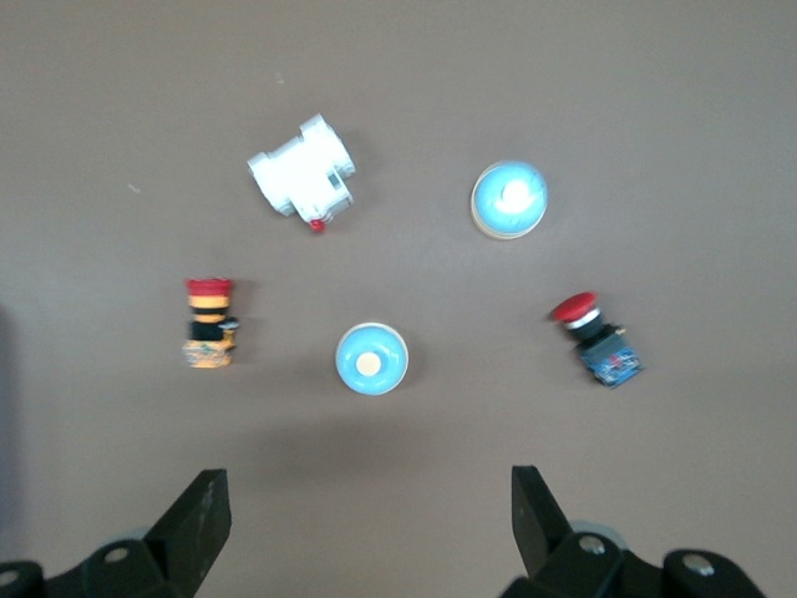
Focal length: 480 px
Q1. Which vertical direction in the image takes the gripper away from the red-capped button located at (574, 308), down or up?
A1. down

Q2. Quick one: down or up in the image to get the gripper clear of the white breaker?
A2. down

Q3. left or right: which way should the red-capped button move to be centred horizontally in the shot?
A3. left

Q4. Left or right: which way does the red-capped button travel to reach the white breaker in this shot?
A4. left

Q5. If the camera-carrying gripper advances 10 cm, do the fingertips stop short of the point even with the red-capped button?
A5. yes

